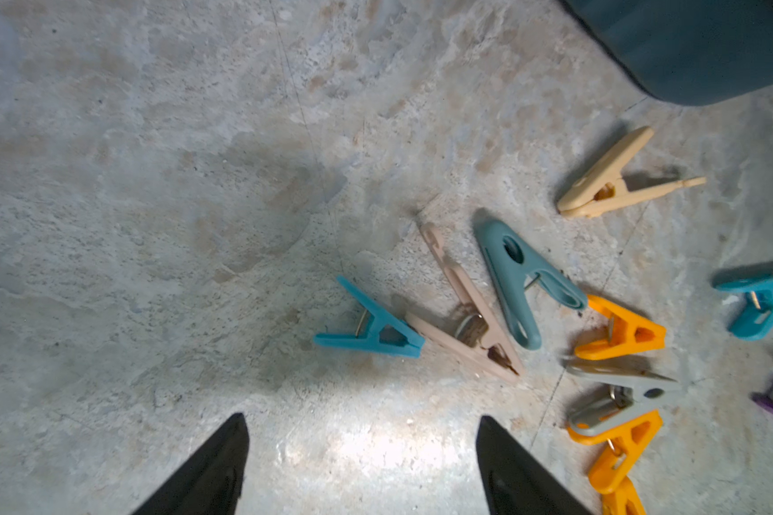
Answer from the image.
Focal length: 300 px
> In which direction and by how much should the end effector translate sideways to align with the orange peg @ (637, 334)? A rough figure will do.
Something like 14 cm right.
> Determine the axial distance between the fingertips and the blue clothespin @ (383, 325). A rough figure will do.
Approximately 4 cm.
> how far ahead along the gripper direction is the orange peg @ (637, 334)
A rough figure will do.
6 cm from the fingertips.
